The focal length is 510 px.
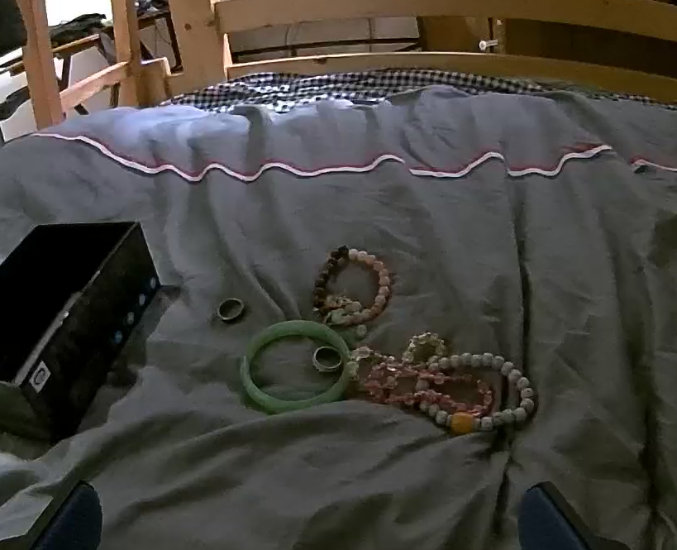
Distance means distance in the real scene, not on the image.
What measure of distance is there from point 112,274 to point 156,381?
87mm

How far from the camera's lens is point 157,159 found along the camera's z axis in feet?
1.844

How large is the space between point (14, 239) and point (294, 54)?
5.915ft

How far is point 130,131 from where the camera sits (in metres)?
0.587

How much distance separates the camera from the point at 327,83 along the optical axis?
0.880 meters

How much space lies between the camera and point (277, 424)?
275 mm

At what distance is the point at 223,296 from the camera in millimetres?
378

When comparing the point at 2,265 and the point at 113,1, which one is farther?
the point at 113,1

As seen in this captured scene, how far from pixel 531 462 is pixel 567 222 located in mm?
219

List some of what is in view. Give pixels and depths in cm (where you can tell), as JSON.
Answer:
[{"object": "grey duvet", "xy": [603, 278], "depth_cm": 32.7}, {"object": "small ring", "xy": [327, 358]}]

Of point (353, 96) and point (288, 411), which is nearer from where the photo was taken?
point (288, 411)

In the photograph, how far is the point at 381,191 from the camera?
44.7 centimetres

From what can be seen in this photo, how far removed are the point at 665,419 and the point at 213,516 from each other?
0.817ft

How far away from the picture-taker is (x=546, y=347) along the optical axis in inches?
11.82

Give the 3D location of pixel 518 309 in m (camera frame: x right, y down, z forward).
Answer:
(0.119, 0.020, 0.324)

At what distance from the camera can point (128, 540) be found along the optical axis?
0.212m

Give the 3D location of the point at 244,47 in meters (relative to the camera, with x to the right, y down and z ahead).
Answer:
(-0.390, -0.997, 2.043)

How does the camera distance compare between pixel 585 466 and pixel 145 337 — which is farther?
pixel 145 337
